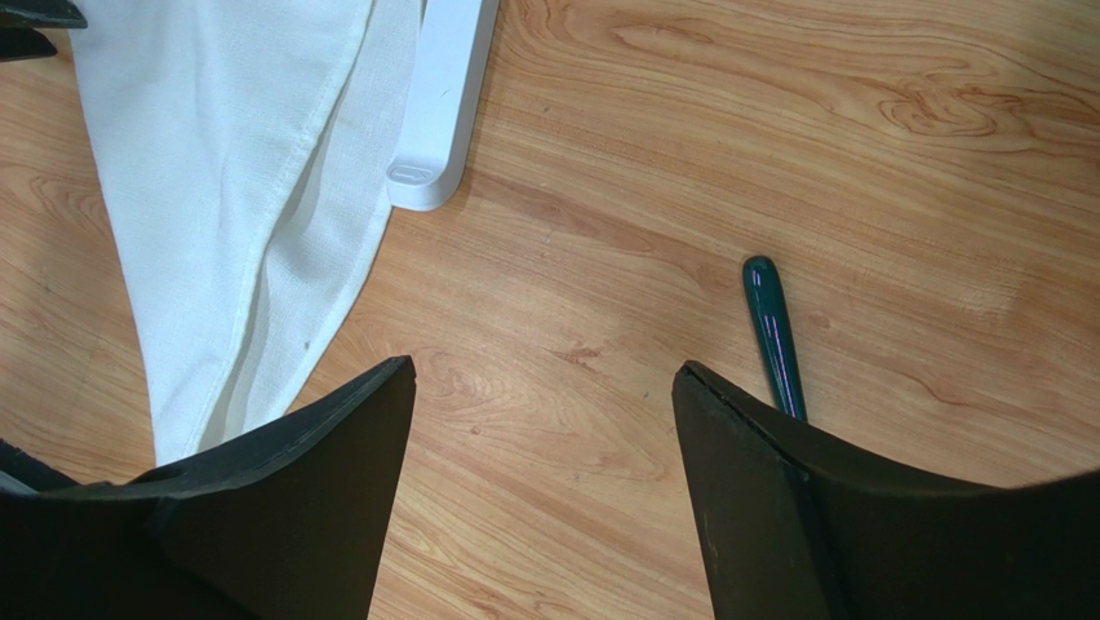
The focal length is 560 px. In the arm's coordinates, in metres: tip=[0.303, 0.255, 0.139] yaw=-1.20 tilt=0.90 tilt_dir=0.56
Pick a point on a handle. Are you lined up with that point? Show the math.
Handle: pixel (766, 297)
Where the gripper would land if lowered straight down: (605, 342)
Gap right in the image ≈ 0.073 m
Gap up in the image ≈ 0.021 m
Image right, in the arm's axes = (cos(yaw), sin(yaw)) = (cos(-1.20), sin(-1.20)) = (0.362, -0.932)
Image up, in the arm's axes = (-sin(yaw), cos(yaw)) = (0.932, 0.362)
Move = gap right × image right + gap up × image up = 0.073 × (0.362, -0.932) + 0.021 × (0.932, 0.362) = (0.046, -0.060) m
New position = tip + move = (0.303, 0.255) + (0.046, -0.060) = (0.349, 0.195) m
Distance to move = √(0.046² + (-0.060)²) = 0.076 m
Lined up (within 0.02 m)? 0.076 ≥ 0.02, so no
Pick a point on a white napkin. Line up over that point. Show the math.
White napkin: pixel (242, 91)
Where the gripper would land if lowered straight down: (605, 342)
Gap right in the image ≈ -0.207 m
Gap up in the image ≈ 0.142 m
Image right, in the arm's axes = (cos(yaw), sin(yaw)) = (cos(-1.20), sin(-1.20)) = (0.362, -0.932)
Image up, in the arm's axes = (-sin(yaw), cos(yaw)) = (0.932, 0.362)
Move = gap right × image right + gap up × image up = -0.207 × (0.362, -0.932) + 0.142 × (0.932, 0.362) = (0.057, 0.244) m
New position = tip + move = (0.303, 0.255) + (0.057, 0.244) = (0.360, 0.499) m
Distance to move = √(0.057² + 0.244²) = 0.251 m
Already lined up (within 0.02 m)? 0.251 ≥ 0.02, so no
